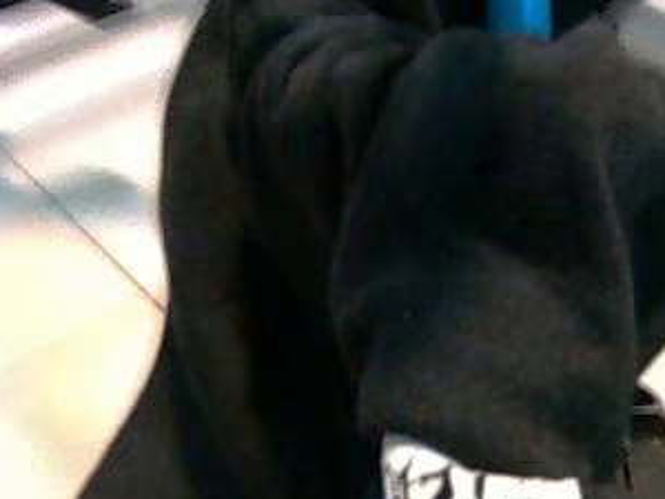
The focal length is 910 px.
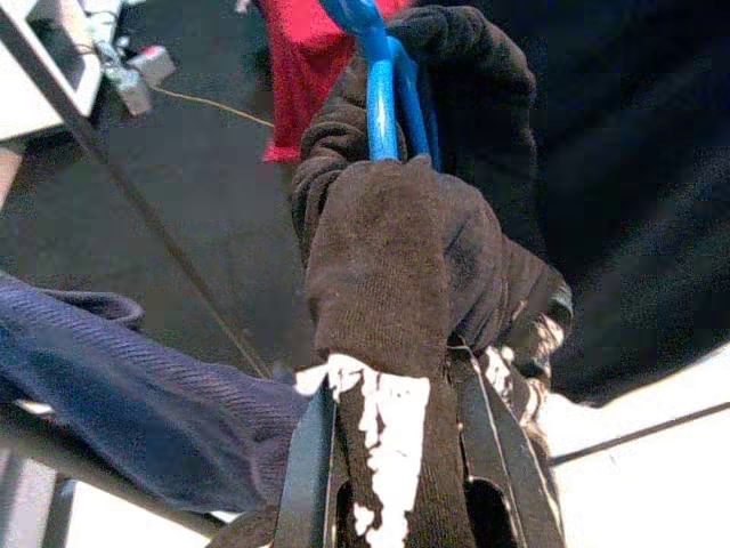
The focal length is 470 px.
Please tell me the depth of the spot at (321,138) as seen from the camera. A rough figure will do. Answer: 160 millimetres.
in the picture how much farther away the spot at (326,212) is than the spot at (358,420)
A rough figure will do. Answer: 24 millimetres.
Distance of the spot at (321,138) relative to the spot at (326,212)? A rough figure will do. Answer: 72 millimetres.
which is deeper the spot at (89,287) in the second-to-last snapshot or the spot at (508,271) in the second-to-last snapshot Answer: The spot at (89,287) in the second-to-last snapshot.
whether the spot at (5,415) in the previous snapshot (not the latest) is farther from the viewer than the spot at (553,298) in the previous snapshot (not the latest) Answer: Yes.
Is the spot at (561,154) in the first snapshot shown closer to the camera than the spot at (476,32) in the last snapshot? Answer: Yes.
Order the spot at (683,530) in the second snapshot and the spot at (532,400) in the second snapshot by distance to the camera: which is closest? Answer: The spot at (532,400) in the second snapshot.
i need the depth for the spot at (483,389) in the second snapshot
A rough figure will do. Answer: 78 millimetres.
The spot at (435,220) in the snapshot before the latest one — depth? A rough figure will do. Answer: 73 millimetres.
